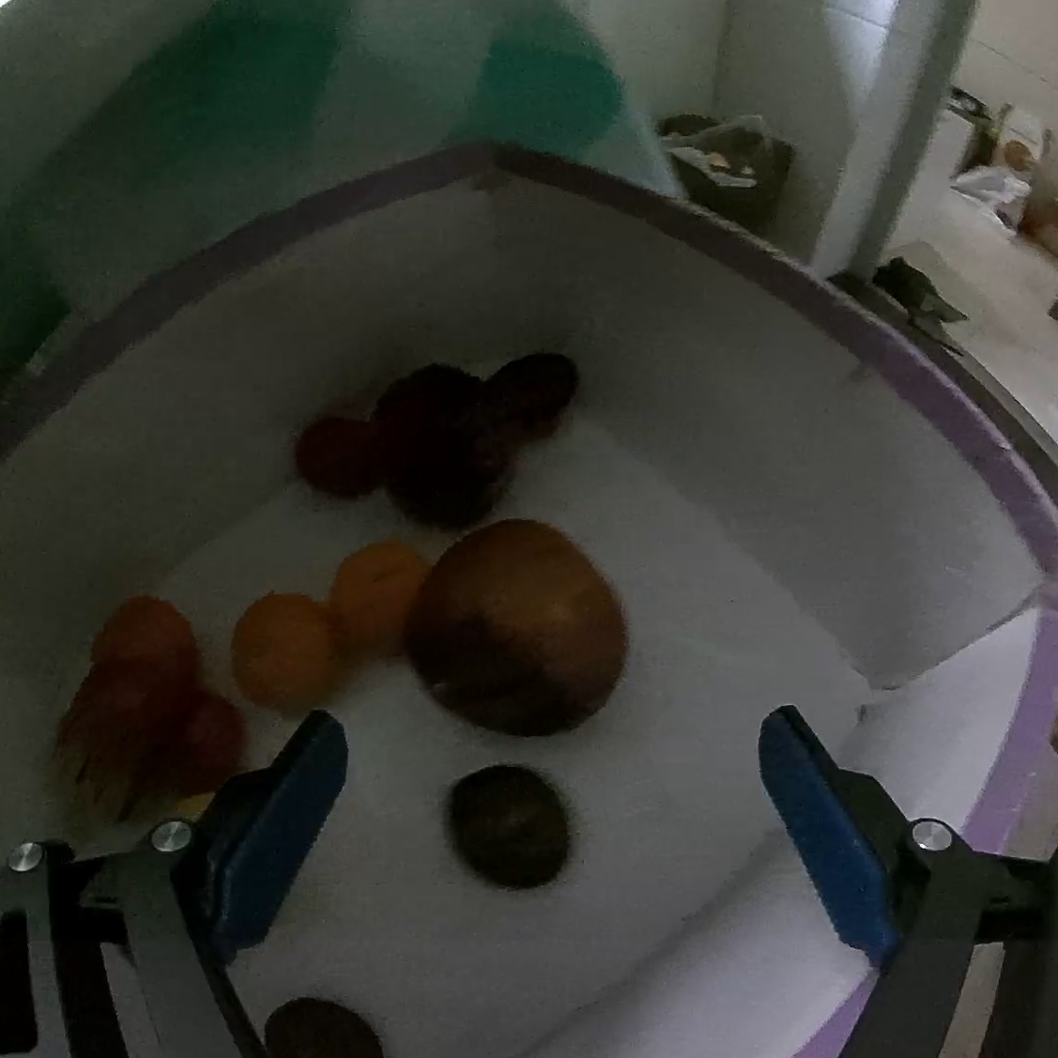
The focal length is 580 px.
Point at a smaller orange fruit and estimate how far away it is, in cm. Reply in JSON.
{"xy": [372, 595], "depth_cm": 19.0}
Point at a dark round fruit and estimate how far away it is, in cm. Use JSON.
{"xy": [507, 820], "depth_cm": 17.0}
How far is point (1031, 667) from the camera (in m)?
0.108
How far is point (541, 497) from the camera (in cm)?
24.1
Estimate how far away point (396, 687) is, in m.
0.203
